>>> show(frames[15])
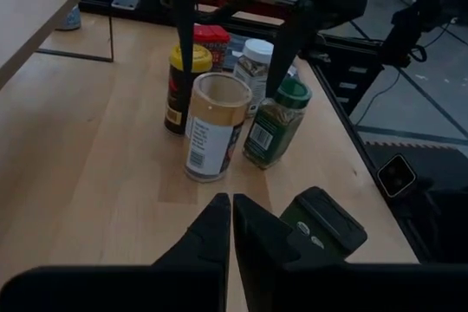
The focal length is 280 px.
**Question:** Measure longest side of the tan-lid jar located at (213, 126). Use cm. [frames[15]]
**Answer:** 12.0 centimetres

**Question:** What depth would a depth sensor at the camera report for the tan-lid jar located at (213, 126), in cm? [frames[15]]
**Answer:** 26.7 centimetres

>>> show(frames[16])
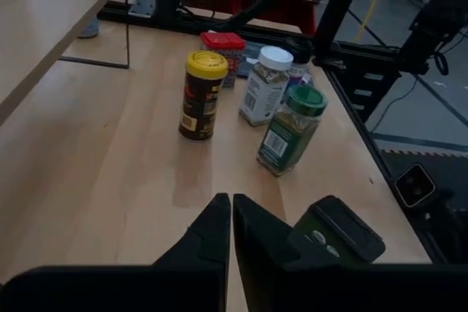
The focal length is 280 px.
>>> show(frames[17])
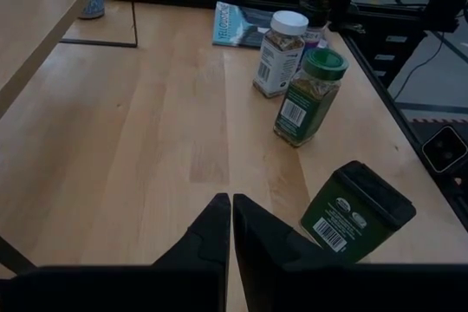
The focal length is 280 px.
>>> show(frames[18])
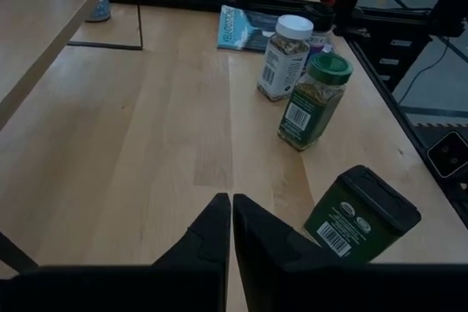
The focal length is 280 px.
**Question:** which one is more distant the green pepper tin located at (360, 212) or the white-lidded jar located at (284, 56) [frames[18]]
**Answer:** the white-lidded jar

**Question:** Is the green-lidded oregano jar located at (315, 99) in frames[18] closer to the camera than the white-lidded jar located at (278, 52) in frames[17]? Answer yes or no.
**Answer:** yes

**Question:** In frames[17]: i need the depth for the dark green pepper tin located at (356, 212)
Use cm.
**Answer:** 21.4 centimetres

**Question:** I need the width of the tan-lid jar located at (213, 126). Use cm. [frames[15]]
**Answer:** 5.4 centimetres

